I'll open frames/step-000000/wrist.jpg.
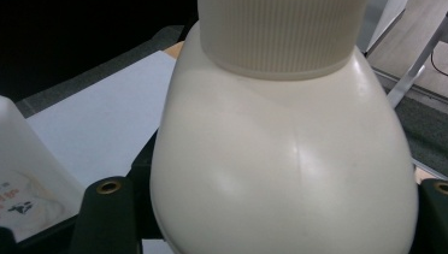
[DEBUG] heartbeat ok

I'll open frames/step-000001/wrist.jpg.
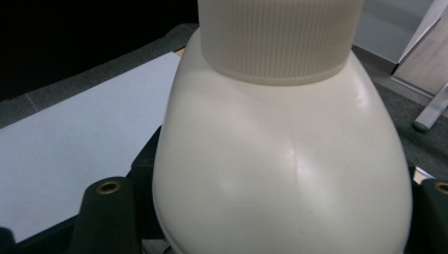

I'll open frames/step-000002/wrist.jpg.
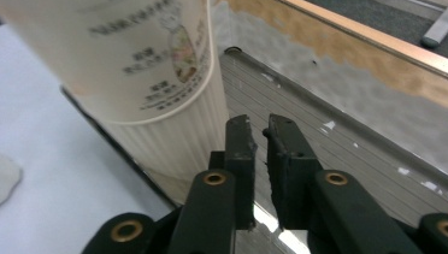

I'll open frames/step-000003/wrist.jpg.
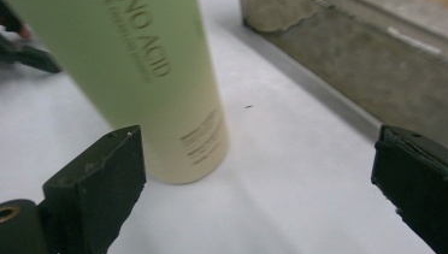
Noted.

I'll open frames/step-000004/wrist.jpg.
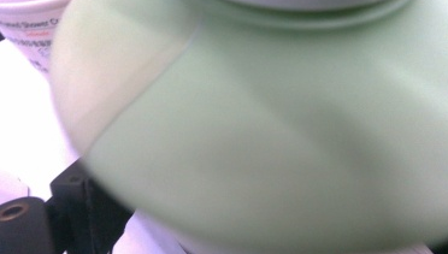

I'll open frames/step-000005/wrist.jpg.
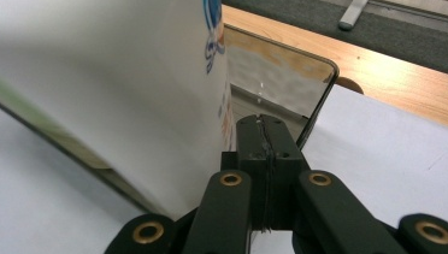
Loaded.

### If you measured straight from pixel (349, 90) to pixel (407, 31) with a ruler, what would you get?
1.256 meters.

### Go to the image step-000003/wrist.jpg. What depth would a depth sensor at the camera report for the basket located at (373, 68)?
0.188 meters.

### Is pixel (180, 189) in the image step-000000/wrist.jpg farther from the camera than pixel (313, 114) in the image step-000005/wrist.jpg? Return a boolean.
False

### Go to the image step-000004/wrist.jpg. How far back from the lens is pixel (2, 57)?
0.325 meters.

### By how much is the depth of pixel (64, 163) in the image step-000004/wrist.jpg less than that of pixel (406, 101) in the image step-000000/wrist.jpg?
1.091 meters.

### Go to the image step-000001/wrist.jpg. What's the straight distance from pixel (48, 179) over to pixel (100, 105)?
0.117 meters.

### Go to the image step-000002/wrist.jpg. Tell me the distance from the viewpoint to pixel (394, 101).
0.175 meters.

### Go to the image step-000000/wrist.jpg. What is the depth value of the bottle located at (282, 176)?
0.057 meters.

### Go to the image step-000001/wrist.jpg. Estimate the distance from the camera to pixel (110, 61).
1.467 meters.

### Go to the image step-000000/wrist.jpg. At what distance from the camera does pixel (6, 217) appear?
0.251 meters.

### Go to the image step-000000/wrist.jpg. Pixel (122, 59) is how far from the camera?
1.594 meters.

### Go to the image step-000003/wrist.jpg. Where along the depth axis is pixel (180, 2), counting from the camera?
0.113 meters.

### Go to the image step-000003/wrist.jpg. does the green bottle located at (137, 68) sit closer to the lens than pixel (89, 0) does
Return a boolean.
False

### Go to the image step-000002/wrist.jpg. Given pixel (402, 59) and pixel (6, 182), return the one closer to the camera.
Pixel (402, 59).

